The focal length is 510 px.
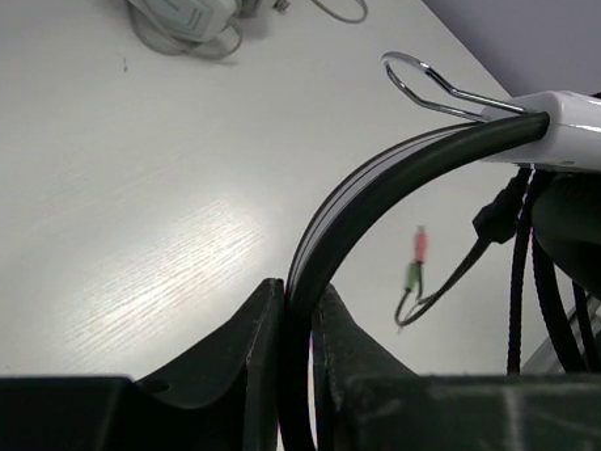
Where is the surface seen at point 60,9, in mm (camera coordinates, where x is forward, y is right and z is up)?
(559, -257, 231)

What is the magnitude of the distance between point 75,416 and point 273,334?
8.0 cm

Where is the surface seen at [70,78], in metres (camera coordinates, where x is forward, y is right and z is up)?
(0.525, -0.233, 0.149)

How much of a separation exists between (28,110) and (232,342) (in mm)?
486

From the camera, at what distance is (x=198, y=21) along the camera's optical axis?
0.549 meters

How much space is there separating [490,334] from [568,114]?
46.4 centimetres

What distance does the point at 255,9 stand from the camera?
1.978 feet

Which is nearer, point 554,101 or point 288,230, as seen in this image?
point 554,101

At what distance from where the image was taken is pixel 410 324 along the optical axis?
0.513 meters

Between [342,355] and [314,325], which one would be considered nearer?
[342,355]

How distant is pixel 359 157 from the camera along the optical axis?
59.0 cm

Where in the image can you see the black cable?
[517, 266]

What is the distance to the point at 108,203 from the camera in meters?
0.476

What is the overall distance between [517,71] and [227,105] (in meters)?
0.429

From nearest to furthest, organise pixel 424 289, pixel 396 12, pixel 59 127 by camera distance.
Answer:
pixel 59 127, pixel 424 289, pixel 396 12

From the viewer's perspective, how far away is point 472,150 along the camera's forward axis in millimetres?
117

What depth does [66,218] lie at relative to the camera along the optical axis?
1.504ft

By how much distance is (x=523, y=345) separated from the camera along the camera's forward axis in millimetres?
537
